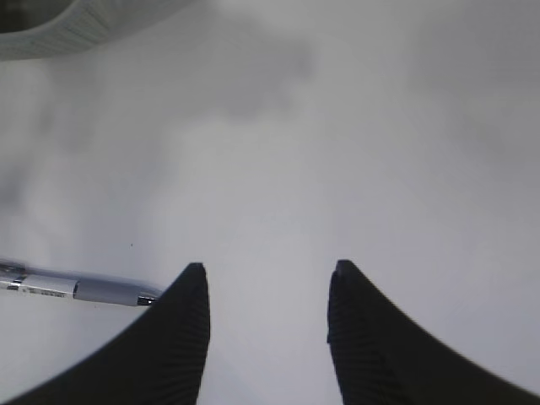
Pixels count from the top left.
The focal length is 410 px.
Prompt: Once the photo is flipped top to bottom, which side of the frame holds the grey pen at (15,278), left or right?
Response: Left

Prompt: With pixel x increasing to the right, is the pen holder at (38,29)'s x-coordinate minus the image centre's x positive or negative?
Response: Negative

